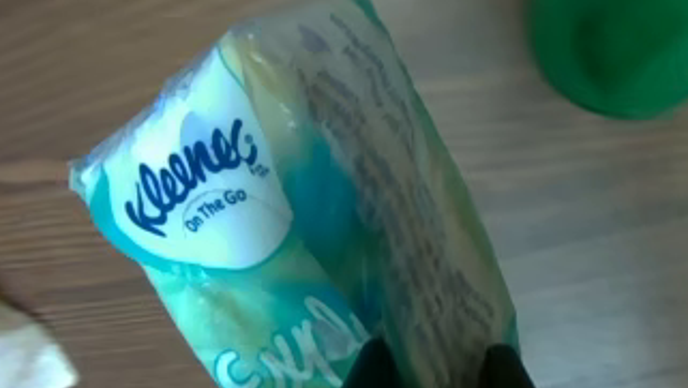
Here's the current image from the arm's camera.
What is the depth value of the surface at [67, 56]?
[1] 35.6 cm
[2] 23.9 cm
1
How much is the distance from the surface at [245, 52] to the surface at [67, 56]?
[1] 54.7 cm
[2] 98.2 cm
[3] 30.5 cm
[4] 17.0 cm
3
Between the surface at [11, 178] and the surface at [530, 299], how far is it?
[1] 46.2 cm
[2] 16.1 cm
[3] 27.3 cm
3
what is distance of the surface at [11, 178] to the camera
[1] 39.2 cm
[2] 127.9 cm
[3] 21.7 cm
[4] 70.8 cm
1
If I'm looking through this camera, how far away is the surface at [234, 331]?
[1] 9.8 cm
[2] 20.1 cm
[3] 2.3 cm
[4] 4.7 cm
1
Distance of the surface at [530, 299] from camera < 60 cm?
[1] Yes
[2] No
1
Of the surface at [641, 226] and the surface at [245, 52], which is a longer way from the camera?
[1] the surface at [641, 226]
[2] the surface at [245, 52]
1
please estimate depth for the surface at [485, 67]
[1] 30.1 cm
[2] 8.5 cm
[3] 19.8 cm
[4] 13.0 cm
1
